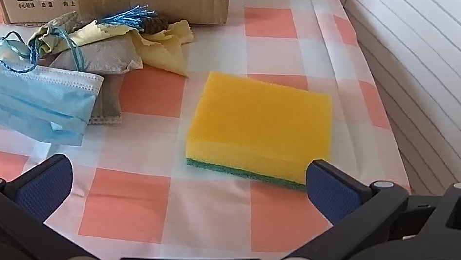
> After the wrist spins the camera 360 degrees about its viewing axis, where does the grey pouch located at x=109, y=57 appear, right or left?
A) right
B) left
B
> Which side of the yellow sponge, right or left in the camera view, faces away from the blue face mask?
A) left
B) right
B
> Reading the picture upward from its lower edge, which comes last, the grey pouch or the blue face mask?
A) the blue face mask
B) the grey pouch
B
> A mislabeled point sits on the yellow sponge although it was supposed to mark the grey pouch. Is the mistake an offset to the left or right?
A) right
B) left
A
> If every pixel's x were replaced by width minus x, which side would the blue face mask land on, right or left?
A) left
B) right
B
